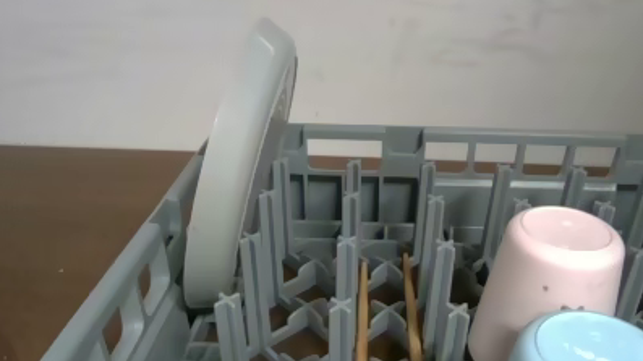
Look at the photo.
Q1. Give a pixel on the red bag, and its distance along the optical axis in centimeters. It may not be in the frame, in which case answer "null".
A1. null

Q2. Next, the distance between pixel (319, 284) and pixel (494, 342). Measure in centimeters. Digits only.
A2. 14.3

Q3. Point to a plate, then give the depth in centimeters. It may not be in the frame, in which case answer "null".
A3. (235, 154), 25.6 centimeters

